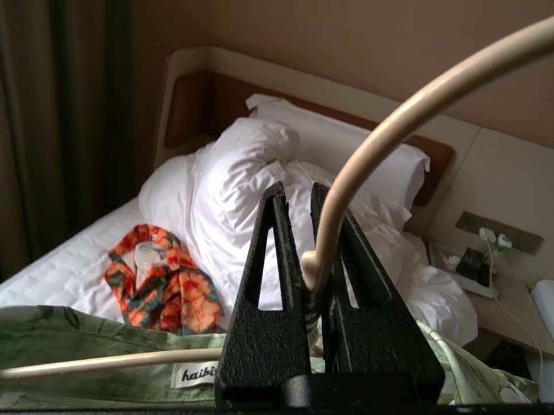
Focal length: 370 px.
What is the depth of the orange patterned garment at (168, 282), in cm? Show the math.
True size: about 22.5 cm
Endpoints: (120, 306), (198, 268)
Size in the image = sqrt((198 - 120)^2 + (306 - 268)^2) = 87 px
Distance from the camera = focal length * true size / size in the image = 370 * 22.5 / 87 = 95.7 cm
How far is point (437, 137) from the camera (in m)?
1.56
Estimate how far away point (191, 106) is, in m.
1.57
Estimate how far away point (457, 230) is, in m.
1.68
